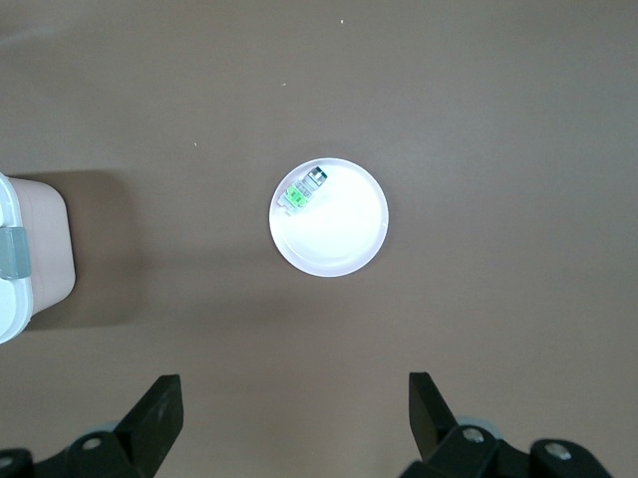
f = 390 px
- depth from camera for the spot at (117, 420)
No need to be exact.
- ~662 mm
- The spot at (51, 232) is how far from the camera? No need to be exact.
- ~565 mm
- How far is the spot at (219, 161) from me, looking through this camera? No need to be exact.
- ~609 mm
